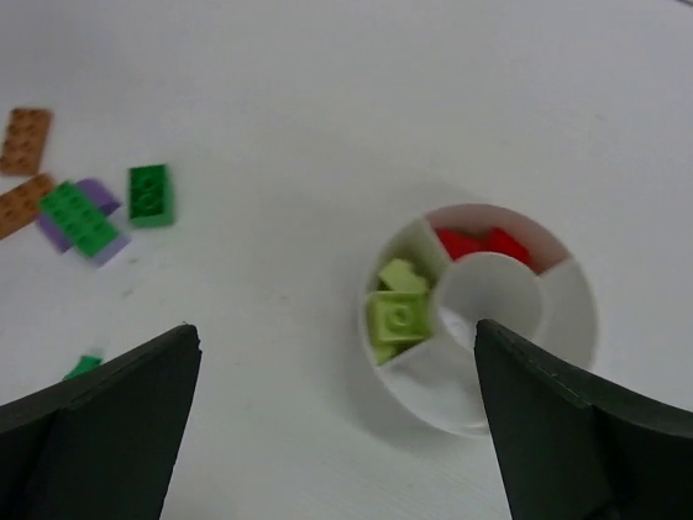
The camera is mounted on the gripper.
Measure how far the spot at (471, 457) and the spot at (656, 372) are from each other.
Options: 3.9 cm | 6.3 cm | 10.2 cm | 16.5 cm
=> 16.5 cm
Measure how far the spot at (625, 224) and the spot at (293, 330) are from each other.
Options: 13.7 cm | 29.7 cm | 6.3 cm
=> 29.7 cm
Measure how far the spot at (209, 462) and the spot at (172, 213) are from each other.
Options: 20.0 cm | 40.0 cm | 10.0 cm
=> 20.0 cm
